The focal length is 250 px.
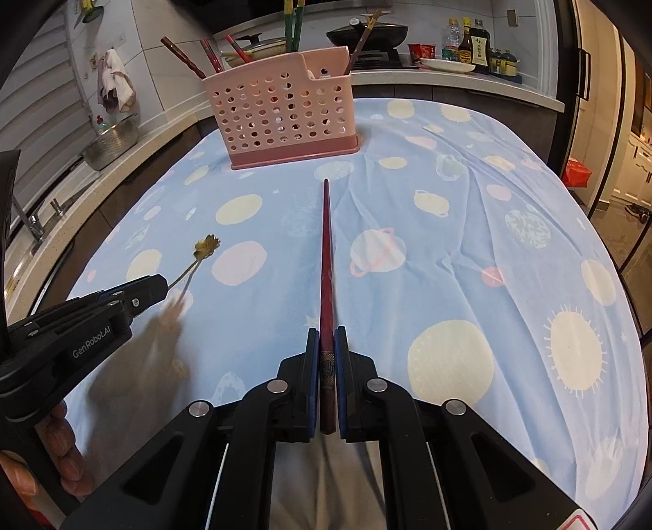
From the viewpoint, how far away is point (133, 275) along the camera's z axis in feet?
0.722

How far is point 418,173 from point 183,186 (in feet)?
1.106

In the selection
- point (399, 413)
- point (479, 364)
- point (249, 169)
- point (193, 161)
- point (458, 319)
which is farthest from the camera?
point (193, 161)

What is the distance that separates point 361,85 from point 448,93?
274mm

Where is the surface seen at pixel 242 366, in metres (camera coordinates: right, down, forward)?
(-0.051, 0.061, 0.141)

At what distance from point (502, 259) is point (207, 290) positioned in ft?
0.766

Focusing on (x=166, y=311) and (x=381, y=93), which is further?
(x=381, y=93)

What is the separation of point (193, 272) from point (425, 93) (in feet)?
2.612

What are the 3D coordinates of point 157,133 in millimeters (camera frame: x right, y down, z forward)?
(-549, -437, 611)

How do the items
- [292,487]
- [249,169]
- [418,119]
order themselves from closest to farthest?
[292,487] → [249,169] → [418,119]

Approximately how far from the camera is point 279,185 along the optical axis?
27.9 cm

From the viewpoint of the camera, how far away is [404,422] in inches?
2.33

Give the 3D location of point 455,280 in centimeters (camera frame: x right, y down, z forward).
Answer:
(8.8, 1.0, 15.7)

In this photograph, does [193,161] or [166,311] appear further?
[193,161]

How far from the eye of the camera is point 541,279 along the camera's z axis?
14.2cm

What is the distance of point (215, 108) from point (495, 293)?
1.214ft

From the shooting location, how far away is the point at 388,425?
0.059 meters

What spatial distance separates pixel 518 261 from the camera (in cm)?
15.7

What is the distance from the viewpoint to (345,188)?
25.0 centimetres

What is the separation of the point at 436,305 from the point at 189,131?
3.061 feet

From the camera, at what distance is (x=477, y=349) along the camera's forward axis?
0.124 m

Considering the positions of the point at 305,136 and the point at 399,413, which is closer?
the point at 399,413

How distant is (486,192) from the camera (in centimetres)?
22.0
